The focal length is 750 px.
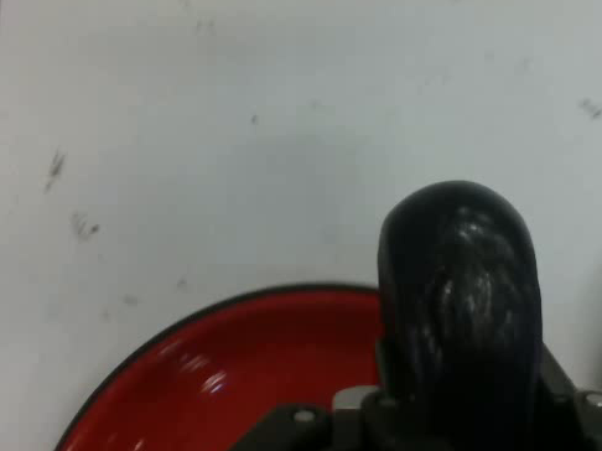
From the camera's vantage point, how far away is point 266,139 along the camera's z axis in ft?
1.139

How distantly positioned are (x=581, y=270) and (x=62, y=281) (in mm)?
228

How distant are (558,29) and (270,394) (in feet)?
0.671

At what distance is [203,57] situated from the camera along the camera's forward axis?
36.3 centimetres

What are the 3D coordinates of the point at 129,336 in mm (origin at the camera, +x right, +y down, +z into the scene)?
(-76, 49, 335)

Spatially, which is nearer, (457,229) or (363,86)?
(457,229)

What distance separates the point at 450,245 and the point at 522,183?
0.607ft

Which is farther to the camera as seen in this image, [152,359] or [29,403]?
[29,403]

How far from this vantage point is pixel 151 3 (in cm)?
37.6

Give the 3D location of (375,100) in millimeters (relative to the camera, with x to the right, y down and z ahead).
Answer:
(34, -57, 342)

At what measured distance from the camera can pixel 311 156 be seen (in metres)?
0.341

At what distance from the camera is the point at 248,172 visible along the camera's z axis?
0.344 metres

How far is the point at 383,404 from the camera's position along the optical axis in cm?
13.8

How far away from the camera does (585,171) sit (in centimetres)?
31.7

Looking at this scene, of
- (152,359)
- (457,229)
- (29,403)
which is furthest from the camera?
(29,403)

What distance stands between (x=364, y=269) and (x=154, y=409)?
0.341 feet

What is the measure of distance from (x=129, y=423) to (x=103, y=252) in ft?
0.276

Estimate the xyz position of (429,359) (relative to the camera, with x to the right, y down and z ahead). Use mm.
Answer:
(25, 26, 145)

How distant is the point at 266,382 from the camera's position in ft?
0.989

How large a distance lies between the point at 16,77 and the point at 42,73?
13 mm

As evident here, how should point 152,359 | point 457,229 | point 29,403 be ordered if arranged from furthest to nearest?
point 29,403 → point 152,359 → point 457,229

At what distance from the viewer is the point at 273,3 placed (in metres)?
0.364

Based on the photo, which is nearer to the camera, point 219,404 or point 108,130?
point 219,404
